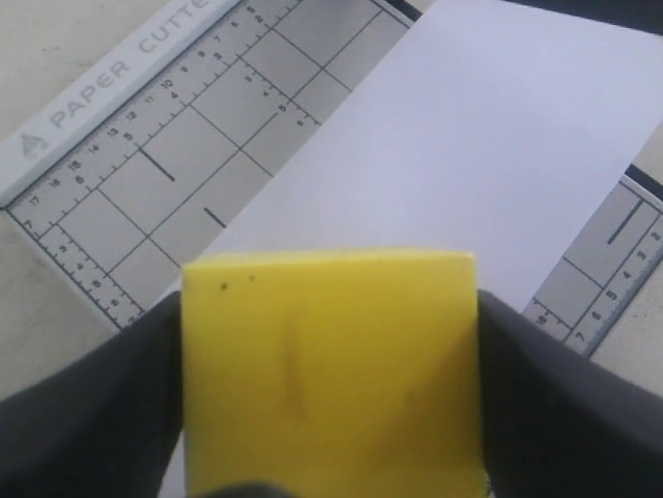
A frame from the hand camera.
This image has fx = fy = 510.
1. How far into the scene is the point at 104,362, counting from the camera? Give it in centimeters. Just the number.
8.7
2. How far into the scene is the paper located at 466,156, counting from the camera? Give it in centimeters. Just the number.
21.1
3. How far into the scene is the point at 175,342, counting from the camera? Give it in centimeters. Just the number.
10.8
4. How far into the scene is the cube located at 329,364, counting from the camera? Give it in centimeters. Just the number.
10.4
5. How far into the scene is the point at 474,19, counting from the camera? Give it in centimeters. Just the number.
23.2
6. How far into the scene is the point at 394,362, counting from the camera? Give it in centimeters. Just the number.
10.6
